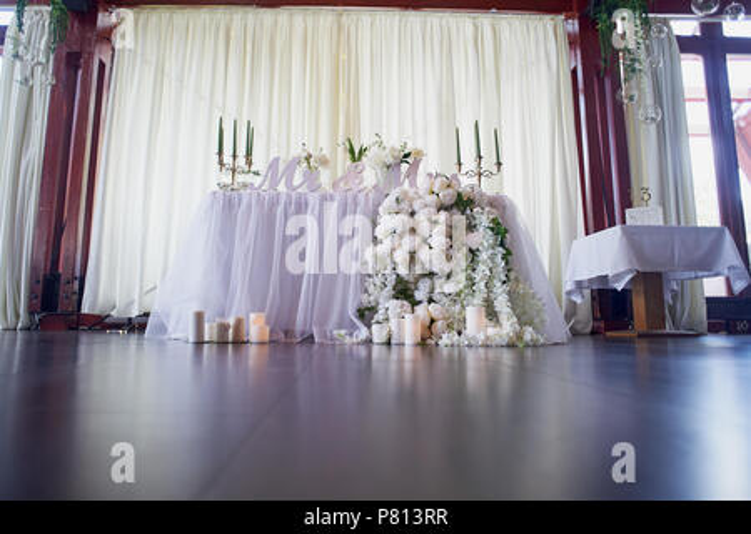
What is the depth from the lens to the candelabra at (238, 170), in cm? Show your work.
Edges: (217, 173), (260, 173)
Real size across the view: about 21.9 cm
Apparent size = 260 - 217 = 43 px
Focal length: about 540 px
Depth = focal length * real size / apparent size = 540 * 21.9 / 43 = 275.0 cm
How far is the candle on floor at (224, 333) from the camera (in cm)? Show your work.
Edges: (223, 320), (223, 343)
Real size across the view: about 9.2 cm
Apparent size = 343 - 320 = 23 px
Depth = focal length * real size / apparent size = 540 * 9.2 / 23 = 216.0 cm
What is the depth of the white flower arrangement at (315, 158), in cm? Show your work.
Edges: (298, 153), (329, 165)
Real size across the view: about 18.5 cm
Apparent size = sqrt((329 - 298)^2 + (165 - 153)^2) = 33 px
Depth = focal length * real size / apparent size = 540 * 18.5 / 33 = 302.7 cm
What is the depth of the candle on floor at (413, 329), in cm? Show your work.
Edges: (412, 314), (412, 345)
Real size across the view: about 12.7 cm
Apparent size = 345 - 314 = 31 px
Depth = focal length * real size / apparent size = 540 * 12.7 / 31 = 221.2 cm
